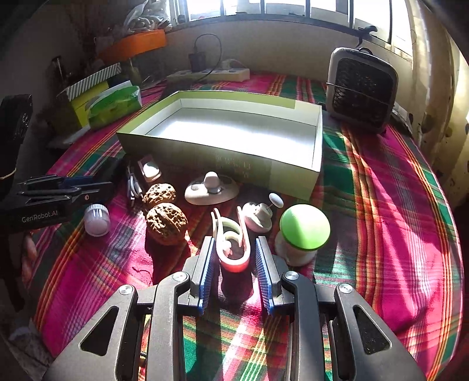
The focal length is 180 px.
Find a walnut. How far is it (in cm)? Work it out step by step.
Position in the image: (166, 222)
Edges: (154, 207), (179, 242)
Size in pixels = √((179 − 154)² + (242 − 207)²) = 43 px
True size ≈ 3.0 cm
Depth = focal length × true size ÷ size in pixels = 180 × 3.0 ÷ 43 = 12.6 cm
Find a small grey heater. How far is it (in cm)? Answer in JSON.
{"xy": [362, 82], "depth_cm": 17.8}
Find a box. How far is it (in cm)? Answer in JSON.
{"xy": [263, 140], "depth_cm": 21.1}
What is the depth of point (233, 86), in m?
0.374
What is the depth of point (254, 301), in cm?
10.3
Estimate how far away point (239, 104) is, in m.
0.255
